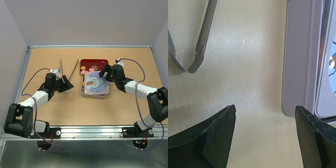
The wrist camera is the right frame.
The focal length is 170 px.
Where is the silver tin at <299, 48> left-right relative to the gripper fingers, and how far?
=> Roughly 41mm right for the silver tin at <299, 48>.
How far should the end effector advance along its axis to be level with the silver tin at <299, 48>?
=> About 95mm, forward only.
